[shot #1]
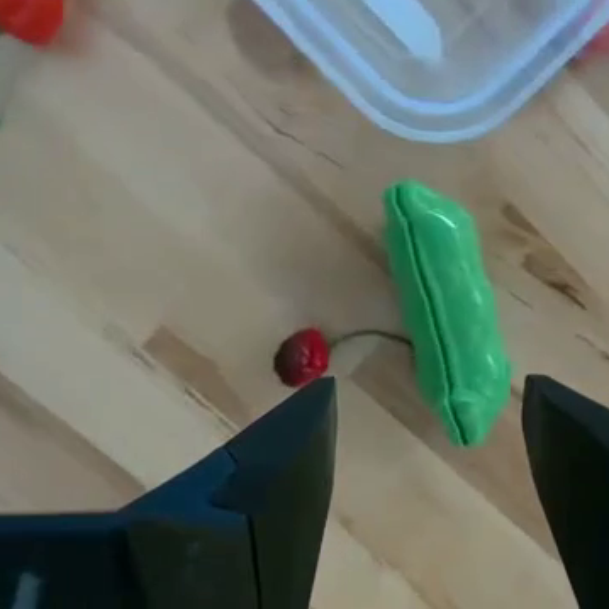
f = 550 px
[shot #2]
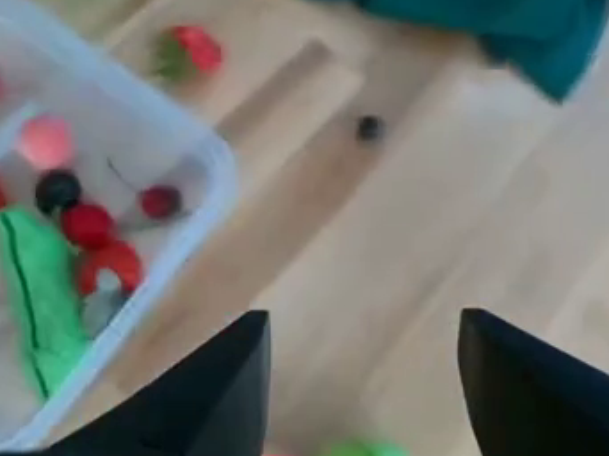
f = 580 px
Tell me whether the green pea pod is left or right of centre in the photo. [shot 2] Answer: left
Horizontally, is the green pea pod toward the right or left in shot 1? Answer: right
